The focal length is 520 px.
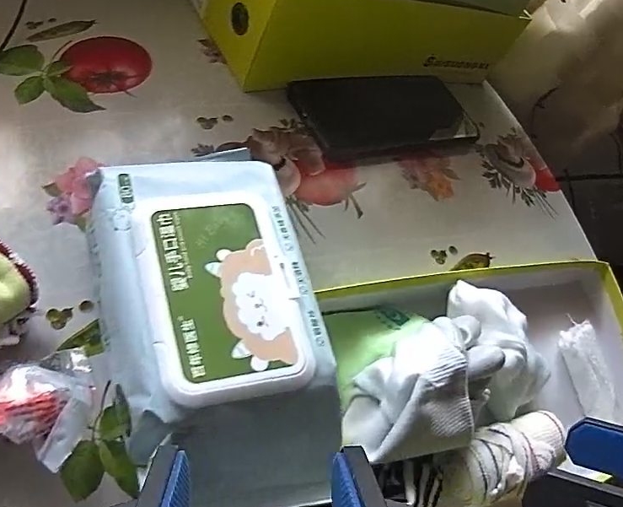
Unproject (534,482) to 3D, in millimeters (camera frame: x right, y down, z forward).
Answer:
(68, 65, 133)

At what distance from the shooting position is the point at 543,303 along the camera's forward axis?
1.231 feet

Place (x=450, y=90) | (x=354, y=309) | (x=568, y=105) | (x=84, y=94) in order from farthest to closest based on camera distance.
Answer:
1. (x=568, y=105)
2. (x=450, y=90)
3. (x=84, y=94)
4. (x=354, y=309)

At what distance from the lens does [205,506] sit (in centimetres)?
20.2

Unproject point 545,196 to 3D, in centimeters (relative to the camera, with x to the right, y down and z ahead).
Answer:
(22.0, -5.8, 45.1)

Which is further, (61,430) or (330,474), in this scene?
(330,474)

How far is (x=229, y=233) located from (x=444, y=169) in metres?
0.241

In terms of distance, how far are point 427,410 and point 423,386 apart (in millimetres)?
12

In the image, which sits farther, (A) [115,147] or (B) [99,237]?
(A) [115,147]

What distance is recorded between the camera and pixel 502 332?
0.284 m

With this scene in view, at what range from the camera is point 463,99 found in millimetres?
479

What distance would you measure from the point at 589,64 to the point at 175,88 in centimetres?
43.3

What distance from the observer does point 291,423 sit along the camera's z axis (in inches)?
8.33

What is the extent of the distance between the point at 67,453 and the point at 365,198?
254mm

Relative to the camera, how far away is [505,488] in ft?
0.813

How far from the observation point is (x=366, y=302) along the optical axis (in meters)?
0.298

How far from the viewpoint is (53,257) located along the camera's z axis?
25.9 centimetres

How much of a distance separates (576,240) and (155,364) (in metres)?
0.394

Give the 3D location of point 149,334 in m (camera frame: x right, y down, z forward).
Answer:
(-0.064, 0.031, 0.197)

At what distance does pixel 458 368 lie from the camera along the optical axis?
24.1cm

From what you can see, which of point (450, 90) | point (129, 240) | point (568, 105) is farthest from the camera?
point (568, 105)

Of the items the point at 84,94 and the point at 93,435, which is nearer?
the point at 93,435

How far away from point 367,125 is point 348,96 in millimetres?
31
